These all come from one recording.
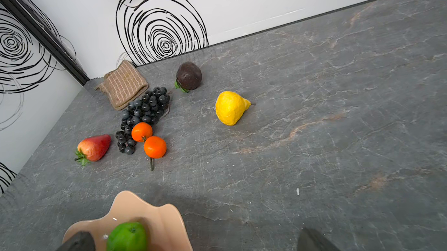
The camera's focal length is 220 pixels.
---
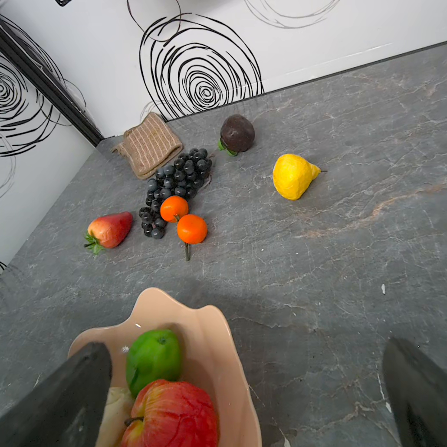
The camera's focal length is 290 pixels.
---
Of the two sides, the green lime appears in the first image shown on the left.
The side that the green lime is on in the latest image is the left.
